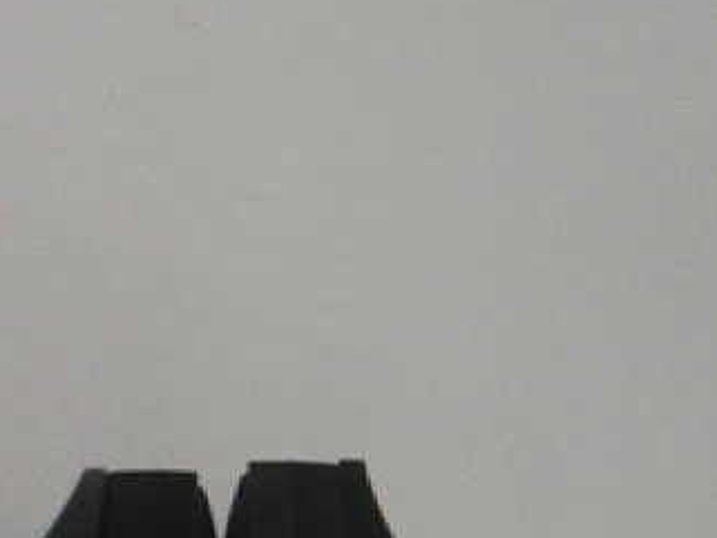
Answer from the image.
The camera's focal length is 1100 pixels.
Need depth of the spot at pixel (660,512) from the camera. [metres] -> 0.902 metres
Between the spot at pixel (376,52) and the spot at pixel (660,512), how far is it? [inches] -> 16.5 inches
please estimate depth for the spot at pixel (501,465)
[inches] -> 34.5 inches
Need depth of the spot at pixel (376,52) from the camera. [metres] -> 0.854 metres
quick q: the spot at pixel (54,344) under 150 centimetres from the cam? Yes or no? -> yes
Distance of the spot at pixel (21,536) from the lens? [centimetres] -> 80.2 centimetres
